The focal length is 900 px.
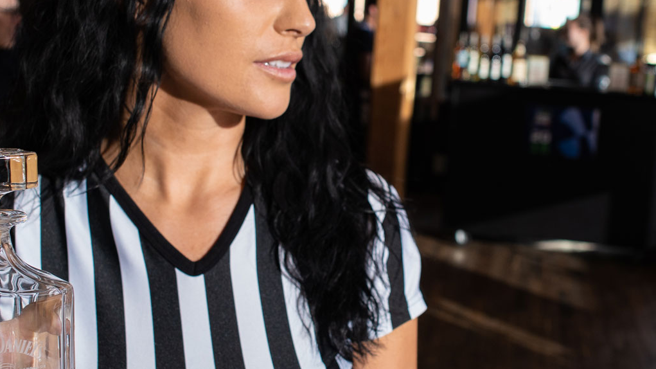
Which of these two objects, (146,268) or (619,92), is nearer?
(146,268)

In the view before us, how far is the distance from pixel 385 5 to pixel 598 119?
70.5 inches

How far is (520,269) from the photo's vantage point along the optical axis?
580 cm

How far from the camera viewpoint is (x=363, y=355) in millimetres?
1119

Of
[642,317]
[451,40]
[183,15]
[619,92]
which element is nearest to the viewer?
[183,15]

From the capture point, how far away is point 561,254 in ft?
20.5

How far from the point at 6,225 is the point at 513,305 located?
464 centimetres

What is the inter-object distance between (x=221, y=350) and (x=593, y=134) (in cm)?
544

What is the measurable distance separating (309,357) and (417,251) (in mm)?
215

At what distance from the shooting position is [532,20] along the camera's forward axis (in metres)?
9.60

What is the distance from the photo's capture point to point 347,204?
1.17 meters

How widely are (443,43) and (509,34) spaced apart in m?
1.27

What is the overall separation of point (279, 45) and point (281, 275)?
28 cm

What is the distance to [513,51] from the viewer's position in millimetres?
6647

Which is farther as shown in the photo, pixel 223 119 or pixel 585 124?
pixel 585 124

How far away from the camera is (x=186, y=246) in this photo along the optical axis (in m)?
1.08

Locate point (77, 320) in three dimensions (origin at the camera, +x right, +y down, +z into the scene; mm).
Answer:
(-275, 150, 1027)

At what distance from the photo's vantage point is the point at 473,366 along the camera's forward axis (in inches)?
164

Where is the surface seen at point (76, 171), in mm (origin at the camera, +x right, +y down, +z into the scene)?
(-295, -15, 1098)

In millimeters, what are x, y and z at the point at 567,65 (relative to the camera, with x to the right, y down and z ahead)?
(1830, -910, 6739)

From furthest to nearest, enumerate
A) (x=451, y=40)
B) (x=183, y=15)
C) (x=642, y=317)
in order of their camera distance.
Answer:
1. (x=451, y=40)
2. (x=642, y=317)
3. (x=183, y=15)

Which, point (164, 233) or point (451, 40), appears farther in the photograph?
point (451, 40)

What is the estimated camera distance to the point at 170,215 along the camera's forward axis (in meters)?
1.10
